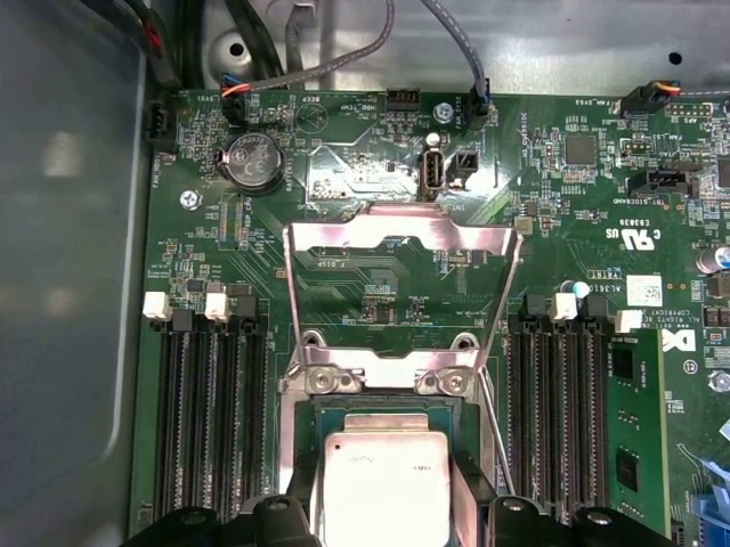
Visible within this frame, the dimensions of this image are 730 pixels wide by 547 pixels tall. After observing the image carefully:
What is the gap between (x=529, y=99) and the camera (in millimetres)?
173

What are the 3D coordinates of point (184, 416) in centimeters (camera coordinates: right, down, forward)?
(-6.4, 4.9, 15.9)

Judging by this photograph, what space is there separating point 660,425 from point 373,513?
0.297ft

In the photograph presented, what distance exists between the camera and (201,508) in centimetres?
10.2

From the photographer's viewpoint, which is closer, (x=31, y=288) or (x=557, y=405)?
(x=31, y=288)

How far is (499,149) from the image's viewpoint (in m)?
0.171

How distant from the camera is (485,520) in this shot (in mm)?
108

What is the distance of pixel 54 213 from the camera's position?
12.3 cm

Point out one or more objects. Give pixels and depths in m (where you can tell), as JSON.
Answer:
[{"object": "green motherboard", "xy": [546, 171], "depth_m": 0.170}, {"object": "cpu cover", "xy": [341, 239]}]

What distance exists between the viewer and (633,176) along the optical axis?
16.9 centimetres

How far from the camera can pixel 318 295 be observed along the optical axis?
16.5cm

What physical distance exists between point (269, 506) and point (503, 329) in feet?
0.329

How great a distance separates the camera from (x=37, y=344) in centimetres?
11.7

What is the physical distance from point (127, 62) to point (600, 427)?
0.210 m

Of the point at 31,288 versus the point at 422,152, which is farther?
the point at 422,152

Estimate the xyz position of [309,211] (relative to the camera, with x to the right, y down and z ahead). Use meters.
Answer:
(-0.021, -0.025, 0.169)

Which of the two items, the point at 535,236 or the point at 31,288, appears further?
the point at 535,236

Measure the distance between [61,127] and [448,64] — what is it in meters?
0.144
